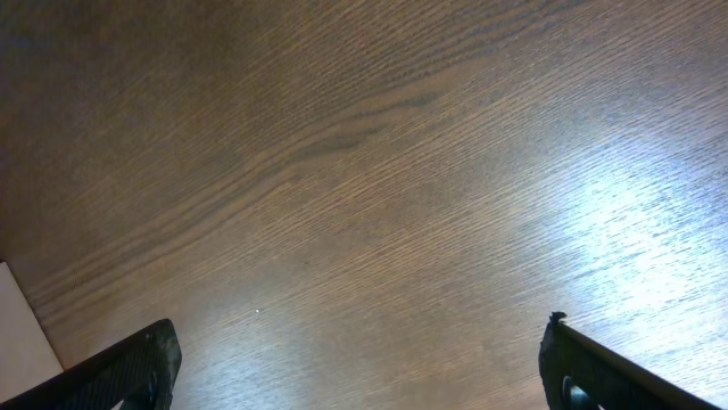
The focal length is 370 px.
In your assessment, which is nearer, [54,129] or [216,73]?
[216,73]

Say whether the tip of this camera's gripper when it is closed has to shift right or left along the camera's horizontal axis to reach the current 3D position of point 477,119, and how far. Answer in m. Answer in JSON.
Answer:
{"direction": "right", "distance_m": 0.069}

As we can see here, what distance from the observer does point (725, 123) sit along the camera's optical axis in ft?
0.67

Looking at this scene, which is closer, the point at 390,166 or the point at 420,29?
the point at 420,29

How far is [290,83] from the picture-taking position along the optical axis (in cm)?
22.3

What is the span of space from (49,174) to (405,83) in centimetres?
25.8

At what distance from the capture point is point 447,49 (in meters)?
0.21

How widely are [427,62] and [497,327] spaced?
0.19 metres

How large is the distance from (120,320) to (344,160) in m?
0.23

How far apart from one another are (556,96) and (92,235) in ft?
1.09

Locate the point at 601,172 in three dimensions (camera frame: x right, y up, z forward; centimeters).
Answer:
(14.6, 1.9, 22.2)

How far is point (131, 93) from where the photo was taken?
0.24 m

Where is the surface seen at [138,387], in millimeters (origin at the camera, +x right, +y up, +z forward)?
(-48, -39, 78)

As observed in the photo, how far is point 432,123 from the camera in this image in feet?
0.73

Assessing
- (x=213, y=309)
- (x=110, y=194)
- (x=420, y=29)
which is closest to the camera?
(x=420, y=29)

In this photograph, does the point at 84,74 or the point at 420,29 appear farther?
the point at 84,74

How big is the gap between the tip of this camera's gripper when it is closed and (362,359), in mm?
212

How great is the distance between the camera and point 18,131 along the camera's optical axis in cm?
25.3

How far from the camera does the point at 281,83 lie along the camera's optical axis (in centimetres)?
22.4

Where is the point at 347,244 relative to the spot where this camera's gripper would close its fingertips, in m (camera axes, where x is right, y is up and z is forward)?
(-0.009, 0.007, 0.161)

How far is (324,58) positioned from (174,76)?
96mm

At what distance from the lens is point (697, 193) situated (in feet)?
0.72

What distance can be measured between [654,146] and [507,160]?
0.08 metres

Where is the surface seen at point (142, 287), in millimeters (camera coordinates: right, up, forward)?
(-171, -66, 287)

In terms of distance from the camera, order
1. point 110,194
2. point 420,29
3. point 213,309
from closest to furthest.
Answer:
point 420,29, point 110,194, point 213,309

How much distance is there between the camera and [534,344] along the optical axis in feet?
0.88

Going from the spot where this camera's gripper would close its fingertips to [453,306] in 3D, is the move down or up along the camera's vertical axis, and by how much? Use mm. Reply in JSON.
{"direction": "down", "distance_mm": 39}
